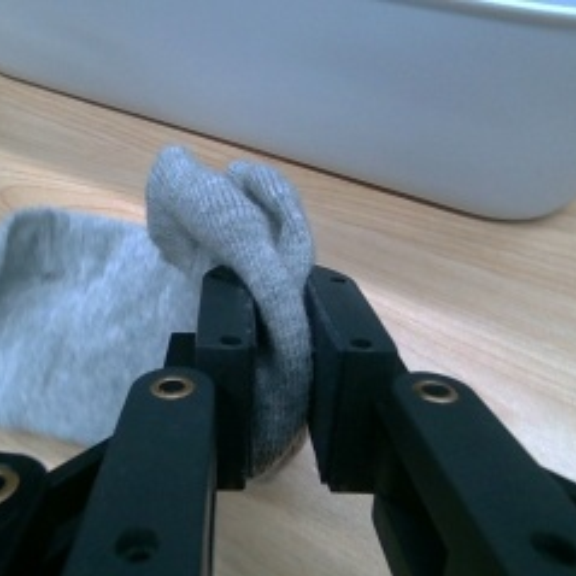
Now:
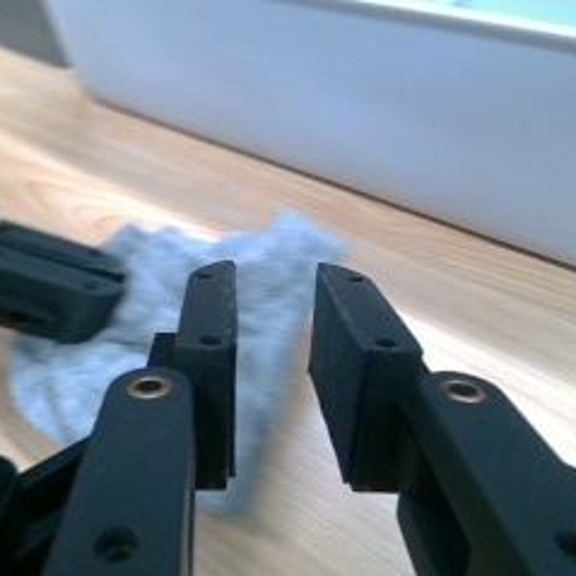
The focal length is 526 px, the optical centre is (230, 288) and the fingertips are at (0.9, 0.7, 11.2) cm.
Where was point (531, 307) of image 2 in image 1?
[400, 243]
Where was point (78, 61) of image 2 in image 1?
out of view
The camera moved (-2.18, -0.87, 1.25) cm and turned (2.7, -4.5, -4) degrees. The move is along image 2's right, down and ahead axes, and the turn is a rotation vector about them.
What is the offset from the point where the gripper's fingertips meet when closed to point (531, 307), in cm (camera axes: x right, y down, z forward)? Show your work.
In image 1: (400, 243)
Lens distortion: small
Without the rotation = (400, 243) rotated by (-2.7, 4.5, 4) degrees = (448, 281)
Parallax in x = 448 - 531 = -83 px
Pixels from centre = 448 - 230 = 218 px
Depth = (focal length * move right - pixels from centre * move ahead) / parallax = (526 * (-2.18) - 218 * 1.25) / (-83) = (-1146.68 - 272.5) / (-83) = -1419.18 / (-83) = 17.1 cm
Right of the camera = (x - centre x) * depth / focal length = (531 - 230) * 17.1 / 526 = 9.8 cm
Down from the camera = (y - centre y) * depth / focal length = (307 - 288) * 17.1 / 526 = 0.6 cm
From the fingertips = (right, down, depth) - fingertips = (9.8, 0.6, 17.1) - (0.9, 0.7, 11.2) = (8.9, -0.1, 5.9) cm
Between the fingers? no
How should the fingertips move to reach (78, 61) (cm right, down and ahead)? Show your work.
In image 1: out of view, so can't triangulate
Depth ~ 25.7 cm
Right of the camera = (x - centre x) * depth / focal length = (78 - 230) * 25.7 / 526 = -7.4 cm
Down from the camera = (y - centre y) * depth / focal length = (61 - 288) * 25.7 / 526 = -11.1 cm
From the fingertips = (right, down, depth) - fingertips = (-7.4, -11.1, 25.7) - (0.9, 0.7, 11.2) = (-8.3, -11.8, 14.5) cm
Between the fingers? no
